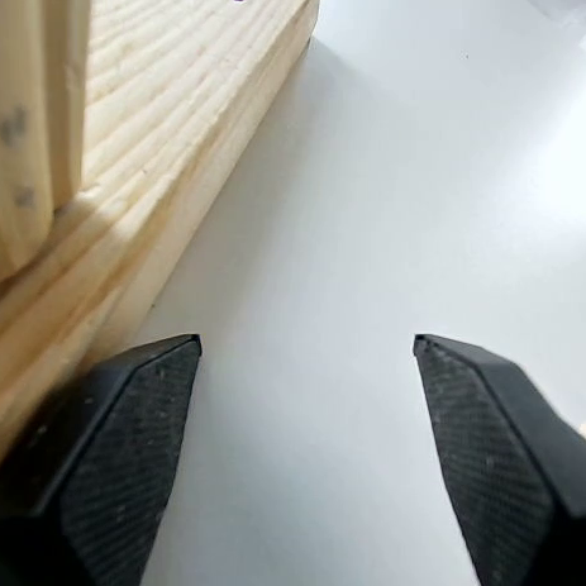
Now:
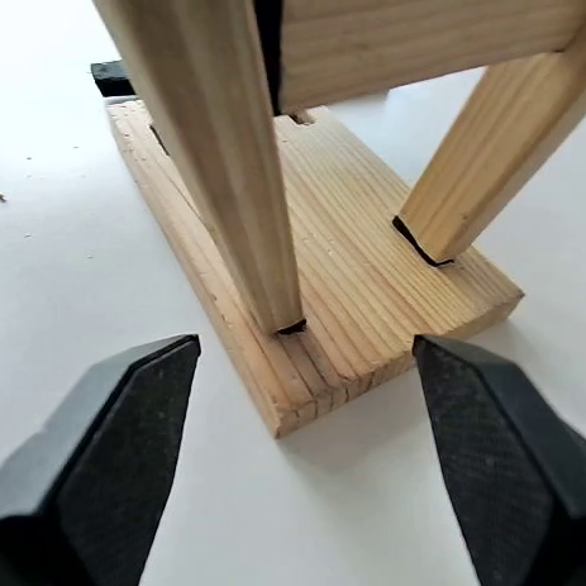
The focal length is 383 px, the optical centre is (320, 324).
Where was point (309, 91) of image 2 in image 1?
out of view
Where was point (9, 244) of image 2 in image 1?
out of view
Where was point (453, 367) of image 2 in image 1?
on the gripper
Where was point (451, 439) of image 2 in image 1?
on the gripper
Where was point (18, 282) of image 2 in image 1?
out of view
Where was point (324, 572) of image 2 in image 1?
out of view
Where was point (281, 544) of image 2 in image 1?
out of view
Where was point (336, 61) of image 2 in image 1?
out of view
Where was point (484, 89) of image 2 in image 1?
out of view
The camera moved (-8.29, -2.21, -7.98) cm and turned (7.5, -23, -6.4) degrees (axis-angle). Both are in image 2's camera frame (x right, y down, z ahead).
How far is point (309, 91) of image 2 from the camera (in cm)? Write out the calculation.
In image 1: out of view, so can't triangulate
Depth ≈ 8.4 cm
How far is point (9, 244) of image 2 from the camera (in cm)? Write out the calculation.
In image 1: out of view, so can't triangulate
Depth ≈ 20.4 cm
